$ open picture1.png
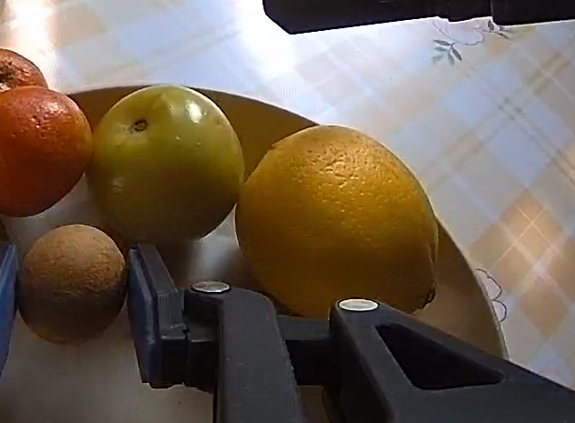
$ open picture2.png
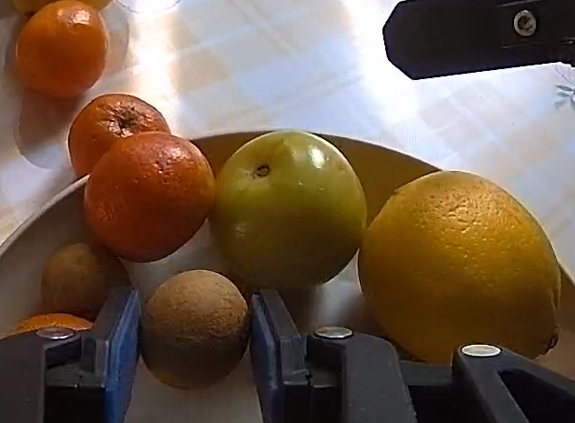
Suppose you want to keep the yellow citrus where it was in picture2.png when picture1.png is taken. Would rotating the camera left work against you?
No.
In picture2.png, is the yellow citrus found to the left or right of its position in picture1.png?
Right.
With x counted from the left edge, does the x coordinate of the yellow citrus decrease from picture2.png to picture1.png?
Yes.
